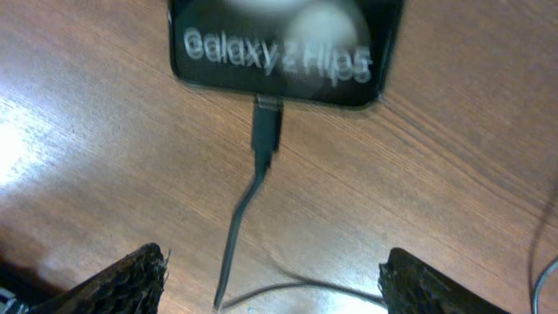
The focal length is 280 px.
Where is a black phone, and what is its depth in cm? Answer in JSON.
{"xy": [295, 49], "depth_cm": 8.1}
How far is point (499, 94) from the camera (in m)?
0.29
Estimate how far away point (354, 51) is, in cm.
7.7
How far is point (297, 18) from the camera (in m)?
0.08
